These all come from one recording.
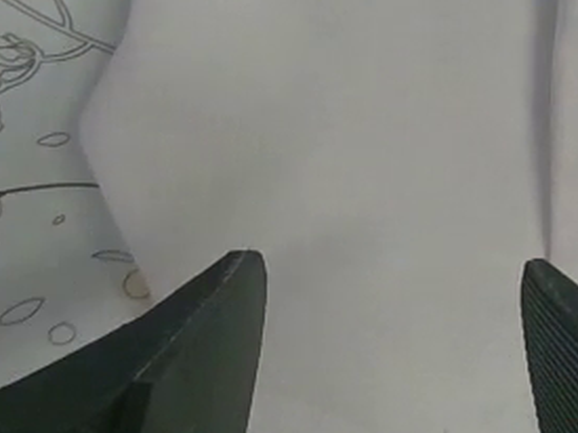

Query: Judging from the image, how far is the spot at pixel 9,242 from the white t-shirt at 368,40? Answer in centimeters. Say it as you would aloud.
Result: Ten centimetres
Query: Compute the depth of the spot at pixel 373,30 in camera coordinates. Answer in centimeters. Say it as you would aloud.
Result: Twenty-two centimetres
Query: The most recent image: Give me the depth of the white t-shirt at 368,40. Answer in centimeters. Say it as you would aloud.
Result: Twenty-two centimetres
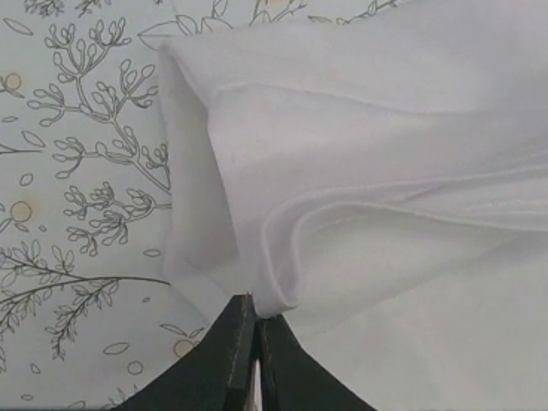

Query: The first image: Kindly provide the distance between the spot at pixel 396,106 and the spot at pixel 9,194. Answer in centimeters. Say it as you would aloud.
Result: Ten centimetres
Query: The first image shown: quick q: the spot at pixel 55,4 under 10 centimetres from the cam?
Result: Nope
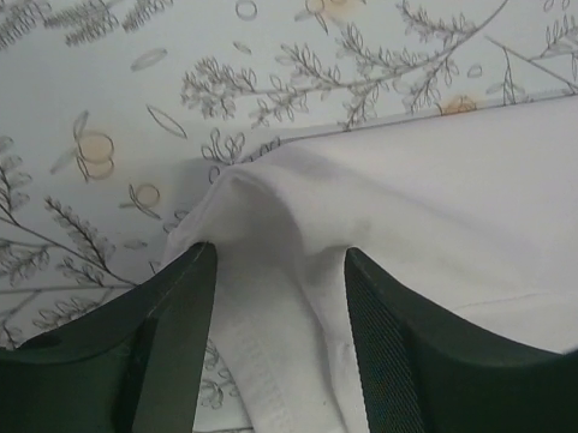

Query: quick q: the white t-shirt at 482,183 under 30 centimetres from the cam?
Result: Yep
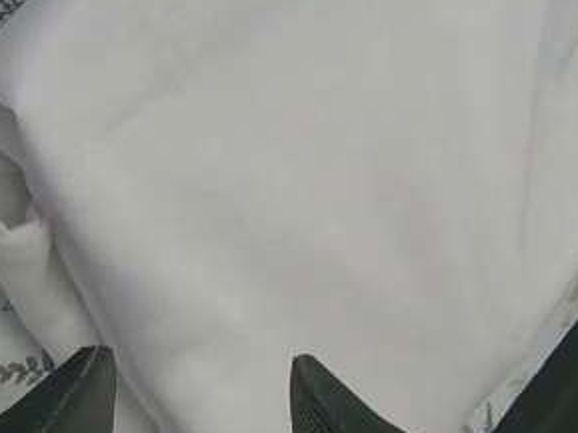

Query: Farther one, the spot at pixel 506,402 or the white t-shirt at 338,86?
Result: The spot at pixel 506,402
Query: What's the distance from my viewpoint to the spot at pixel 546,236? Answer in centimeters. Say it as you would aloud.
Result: Twenty-nine centimetres
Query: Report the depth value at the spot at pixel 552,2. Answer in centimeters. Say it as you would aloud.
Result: Twenty-six centimetres
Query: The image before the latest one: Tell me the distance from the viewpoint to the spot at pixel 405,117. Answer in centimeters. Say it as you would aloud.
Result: Seventeen centimetres
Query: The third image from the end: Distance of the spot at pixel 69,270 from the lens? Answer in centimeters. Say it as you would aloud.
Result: Twenty-four centimetres
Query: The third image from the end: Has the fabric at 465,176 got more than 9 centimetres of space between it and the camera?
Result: Yep
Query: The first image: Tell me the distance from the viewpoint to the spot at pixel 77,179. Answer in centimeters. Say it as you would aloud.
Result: Twenty-one centimetres
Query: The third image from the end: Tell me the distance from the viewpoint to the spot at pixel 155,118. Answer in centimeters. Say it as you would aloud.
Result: Twenty-four centimetres
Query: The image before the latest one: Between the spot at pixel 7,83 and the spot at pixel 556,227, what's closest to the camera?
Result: The spot at pixel 7,83
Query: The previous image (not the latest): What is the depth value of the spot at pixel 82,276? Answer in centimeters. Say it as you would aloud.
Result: Fourteen centimetres
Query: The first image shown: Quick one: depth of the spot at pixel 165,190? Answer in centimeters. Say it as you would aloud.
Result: Twenty-one centimetres
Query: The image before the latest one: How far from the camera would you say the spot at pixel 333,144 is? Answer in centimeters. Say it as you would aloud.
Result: Sixteen centimetres
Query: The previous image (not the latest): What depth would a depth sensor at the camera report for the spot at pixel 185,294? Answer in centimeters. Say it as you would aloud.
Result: Eleven centimetres
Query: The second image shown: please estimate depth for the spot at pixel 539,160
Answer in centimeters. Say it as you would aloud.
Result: Twenty-one centimetres
